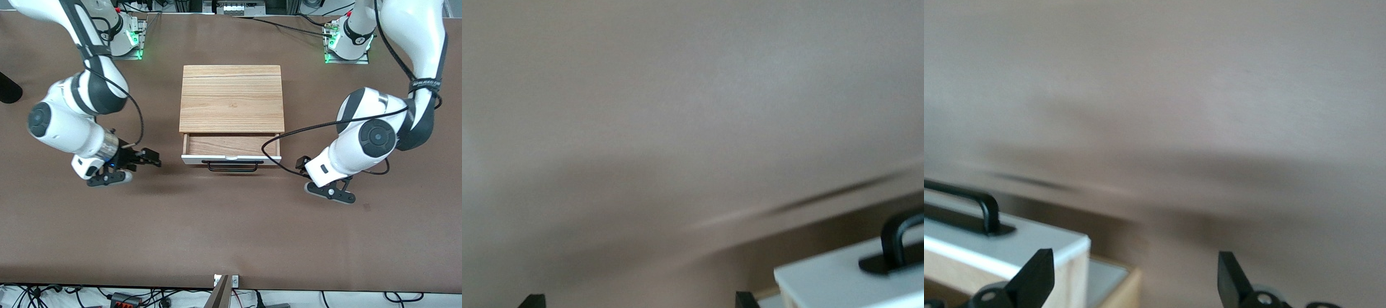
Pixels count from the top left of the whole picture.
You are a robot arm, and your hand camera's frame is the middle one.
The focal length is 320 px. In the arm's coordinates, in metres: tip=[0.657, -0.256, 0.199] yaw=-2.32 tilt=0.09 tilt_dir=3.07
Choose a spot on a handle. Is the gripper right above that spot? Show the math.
Handle: pixel (899, 240)
Where the gripper would land: (643, 203)
Error right in the picture: about 0.181 m
Error up in the picture: about 0.005 m (measured parallel to the ground, though from here the point appears below the landing spot)
Picture right, in the arm's axes = (cos(yaw), sin(yaw)) = (cos(-2.32), sin(-2.32)) = (-0.681, -0.732)
Picture up, in the arm's axes = (-sin(yaw), cos(yaw)) = (0.732, -0.681)
Move = error right * picture right + error up * picture up = 0.181 * (-0.681, -0.732) + 0.005 * (0.732, -0.681) = (-0.120, -0.136) m
Target = tip + move = (0.657, -0.256) + (-0.120, -0.136) = (0.537, -0.392) m
Distance to move = sqrt((-0.120)^2 + (-0.136)^2) = 0.181 m
Lined up (within 0.02 m)? 0.181 >= 0.02, so no
